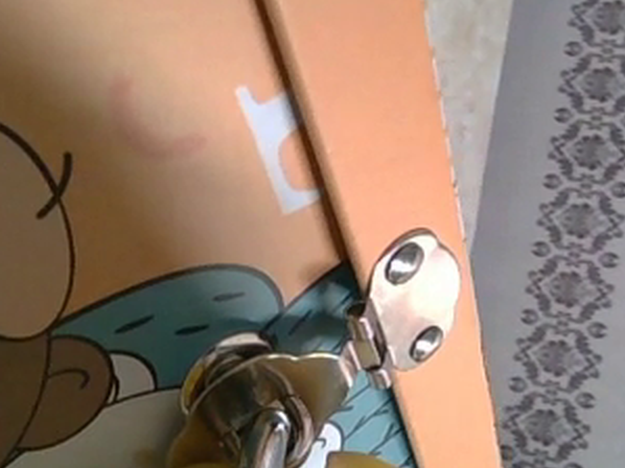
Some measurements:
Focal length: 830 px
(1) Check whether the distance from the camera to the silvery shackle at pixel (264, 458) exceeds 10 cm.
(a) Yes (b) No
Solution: b
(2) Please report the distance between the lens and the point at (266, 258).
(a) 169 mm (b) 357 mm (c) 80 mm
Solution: c
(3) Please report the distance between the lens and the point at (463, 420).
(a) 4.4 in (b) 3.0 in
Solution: a
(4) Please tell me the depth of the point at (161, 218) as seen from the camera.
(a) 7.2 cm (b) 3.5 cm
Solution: a
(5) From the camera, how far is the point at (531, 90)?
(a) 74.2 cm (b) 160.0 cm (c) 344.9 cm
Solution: a
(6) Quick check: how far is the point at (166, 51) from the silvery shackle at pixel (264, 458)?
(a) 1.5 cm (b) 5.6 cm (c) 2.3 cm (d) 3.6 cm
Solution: d
